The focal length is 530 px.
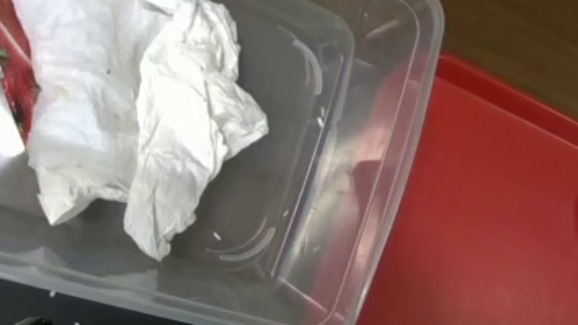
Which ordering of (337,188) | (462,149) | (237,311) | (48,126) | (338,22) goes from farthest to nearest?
(462,149)
(338,22)
(337,188)
(48,126)
(237,311)

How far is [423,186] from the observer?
370 mm

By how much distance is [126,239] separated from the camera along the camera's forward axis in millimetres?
303

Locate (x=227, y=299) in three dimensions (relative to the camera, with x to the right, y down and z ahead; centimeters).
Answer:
(-3.3, 7.5, 29.1)

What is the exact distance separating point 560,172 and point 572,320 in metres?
0.118

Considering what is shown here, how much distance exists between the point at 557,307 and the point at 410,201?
0.514ft

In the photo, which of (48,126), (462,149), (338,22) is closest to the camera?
(48,126)

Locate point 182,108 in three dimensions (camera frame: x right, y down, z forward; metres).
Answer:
(-0.058, -0.030, 0.294)

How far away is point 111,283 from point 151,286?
34mm

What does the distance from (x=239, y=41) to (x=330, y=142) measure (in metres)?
0.085

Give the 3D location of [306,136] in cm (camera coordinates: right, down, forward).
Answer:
(1.1, -1.7, 34.3)

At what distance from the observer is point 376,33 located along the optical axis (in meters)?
0.312

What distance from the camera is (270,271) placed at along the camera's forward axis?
0.333 meters

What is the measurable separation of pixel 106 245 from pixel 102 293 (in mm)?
92

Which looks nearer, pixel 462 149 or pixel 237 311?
pixel 237 311

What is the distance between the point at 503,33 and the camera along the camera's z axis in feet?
1.296

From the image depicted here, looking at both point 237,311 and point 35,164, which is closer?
point 237,311

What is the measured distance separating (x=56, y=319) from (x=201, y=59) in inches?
6.52

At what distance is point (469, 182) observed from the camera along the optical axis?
0.381m

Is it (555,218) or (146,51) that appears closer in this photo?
(146,51)

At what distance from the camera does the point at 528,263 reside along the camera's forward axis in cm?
39.5

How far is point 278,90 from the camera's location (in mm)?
338

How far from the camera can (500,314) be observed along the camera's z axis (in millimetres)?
387
